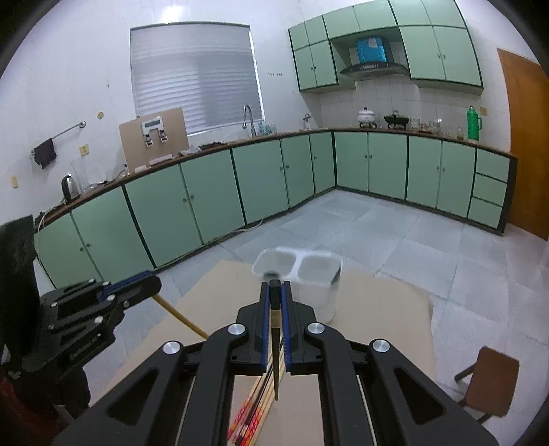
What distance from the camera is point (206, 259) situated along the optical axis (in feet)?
5.118

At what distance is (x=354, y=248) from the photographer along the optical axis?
1.427 meters

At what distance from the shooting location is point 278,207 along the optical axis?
202.2 centimetres

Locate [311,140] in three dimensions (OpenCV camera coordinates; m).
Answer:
(0.391, -0.986, 2.077)

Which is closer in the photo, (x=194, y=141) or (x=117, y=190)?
(x=117, y=190)

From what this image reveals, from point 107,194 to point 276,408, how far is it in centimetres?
146.6

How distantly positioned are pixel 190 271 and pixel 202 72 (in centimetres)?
192.4

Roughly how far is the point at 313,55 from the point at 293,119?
3.181 ft

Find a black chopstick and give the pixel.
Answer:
[275, 340]

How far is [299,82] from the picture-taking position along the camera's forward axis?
2329mm

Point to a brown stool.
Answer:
[487,381]

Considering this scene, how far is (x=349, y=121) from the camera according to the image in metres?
2.504

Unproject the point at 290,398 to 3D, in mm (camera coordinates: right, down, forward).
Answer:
(24, 252, 249)

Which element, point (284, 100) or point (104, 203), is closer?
point (104, 203)

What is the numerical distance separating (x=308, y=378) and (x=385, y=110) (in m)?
2.828

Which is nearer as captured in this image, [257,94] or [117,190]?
[117,190]

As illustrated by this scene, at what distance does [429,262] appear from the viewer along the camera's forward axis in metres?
1.126

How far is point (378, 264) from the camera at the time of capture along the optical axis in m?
1.226

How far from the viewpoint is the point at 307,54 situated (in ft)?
6.506
